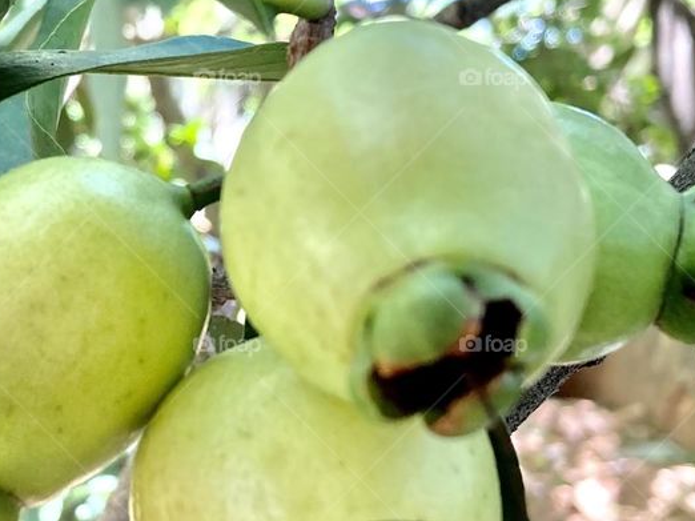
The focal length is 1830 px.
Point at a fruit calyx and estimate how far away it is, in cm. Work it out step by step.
Position in the image: (446, 344)
Endpoints: (353, 376), (542, 313)
Size in pixels = sqrt((542 - 353)**2 + (376 - 313)**2) = 199 px
Physical size ~ 2.2 cm
Depth = focal length * physical size / size in pixels = 1830 * 2.2 / 199 = 20.2 cm
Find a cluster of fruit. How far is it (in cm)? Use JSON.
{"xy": [336, 377], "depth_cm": 21.1}
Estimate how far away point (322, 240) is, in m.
0.21
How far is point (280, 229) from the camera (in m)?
0.21
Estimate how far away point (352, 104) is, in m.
0.21
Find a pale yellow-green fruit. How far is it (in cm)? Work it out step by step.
Position in the image: (409, 224)
Endpoints: (341, 36), (481, 425)
Size in pixels = sqrt((481 - 341)**2 + (425 - 36)**2) = 413 px
Physical size ~ 4.7 cm
Depth = focal length * physical size / size in pixels = 1830 * 4.7 / 413 = 20.8 cm
